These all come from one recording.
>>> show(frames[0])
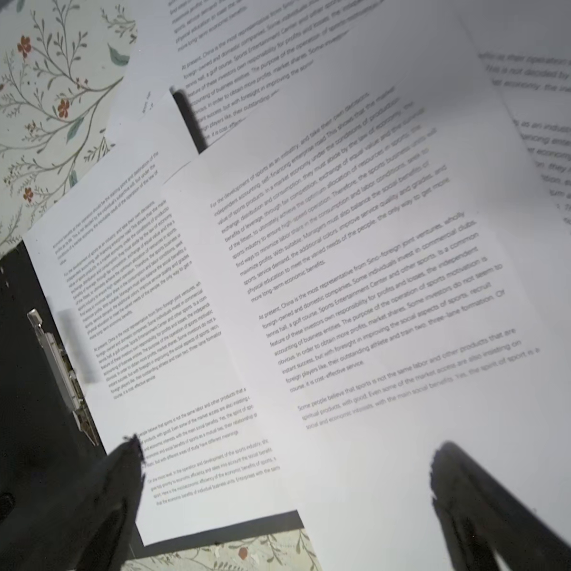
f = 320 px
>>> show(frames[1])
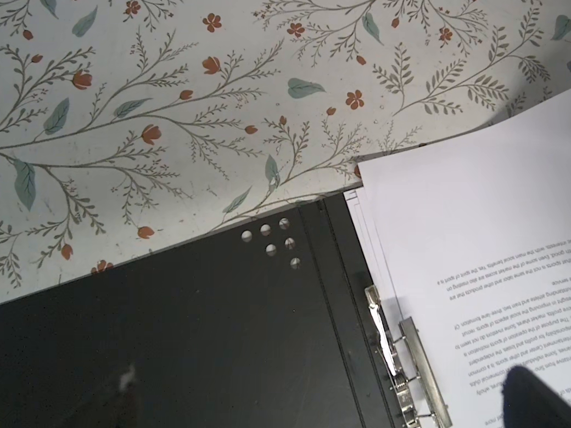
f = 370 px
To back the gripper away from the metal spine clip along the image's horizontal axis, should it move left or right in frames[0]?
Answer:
right
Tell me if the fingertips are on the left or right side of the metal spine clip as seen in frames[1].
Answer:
left
